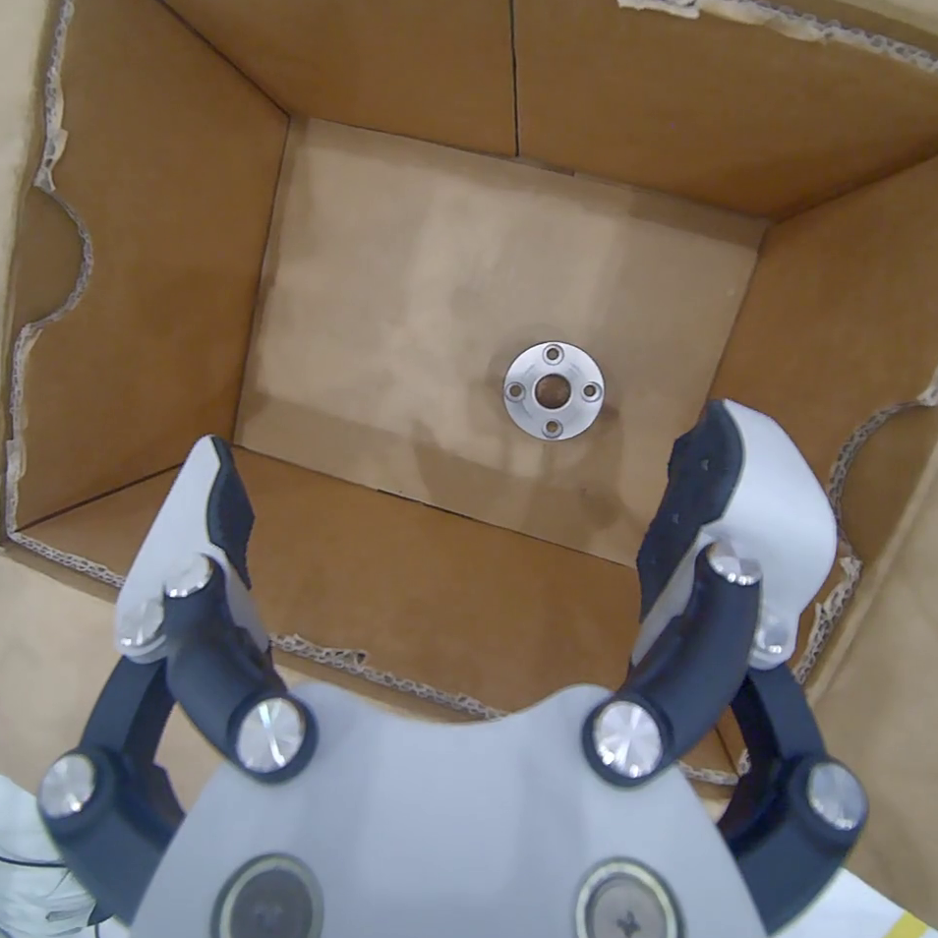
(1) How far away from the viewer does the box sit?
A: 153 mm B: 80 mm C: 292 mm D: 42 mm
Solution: C
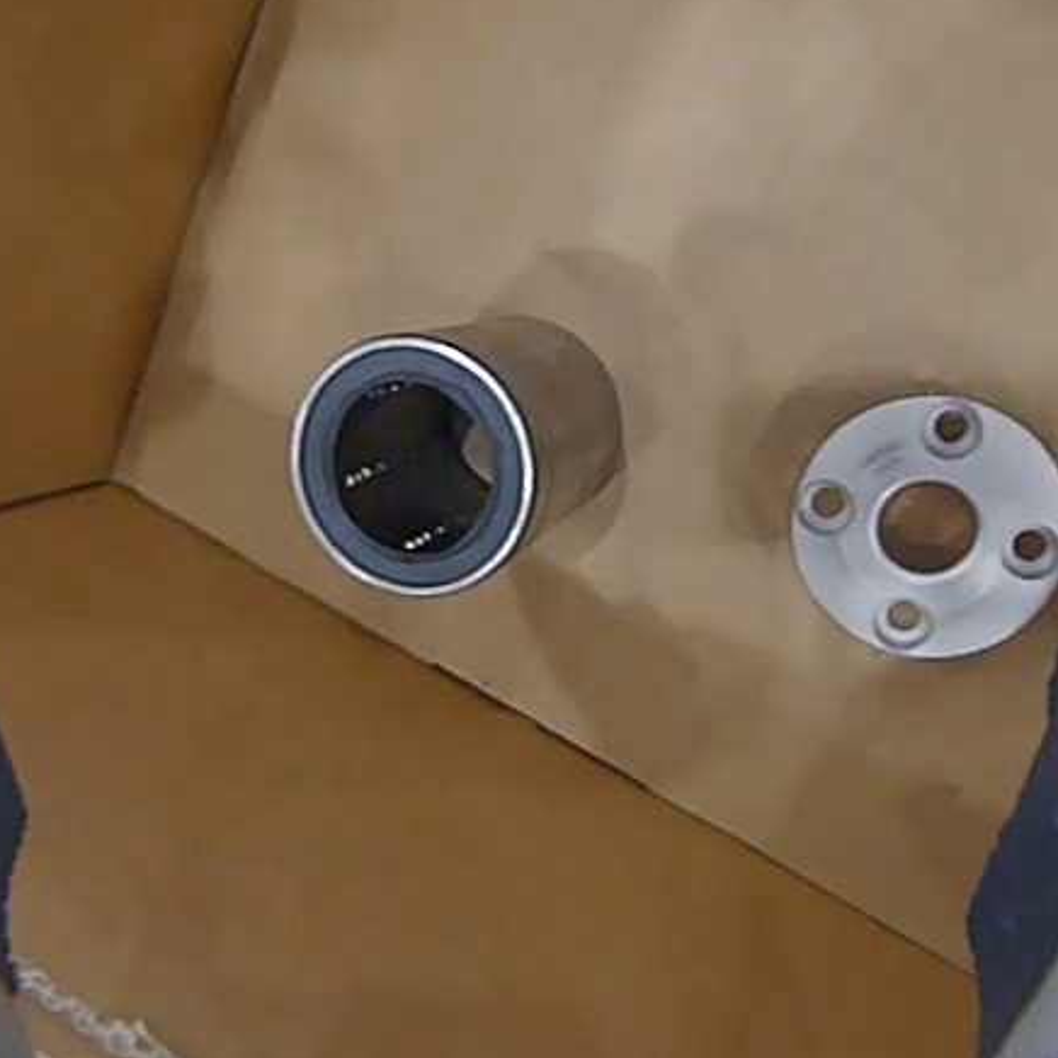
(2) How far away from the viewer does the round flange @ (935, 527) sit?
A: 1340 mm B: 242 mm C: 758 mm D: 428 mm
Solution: B
